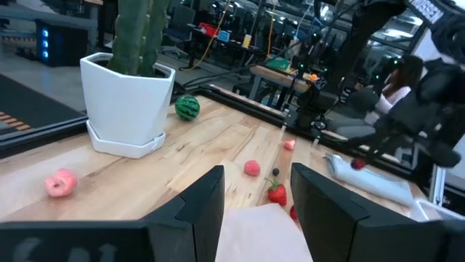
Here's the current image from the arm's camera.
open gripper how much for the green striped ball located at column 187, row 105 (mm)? 58 mm.
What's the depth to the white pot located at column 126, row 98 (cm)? 34.0 cm.
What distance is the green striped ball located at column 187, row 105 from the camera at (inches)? 22.5 in.
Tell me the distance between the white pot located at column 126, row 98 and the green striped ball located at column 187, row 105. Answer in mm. 235 mm.
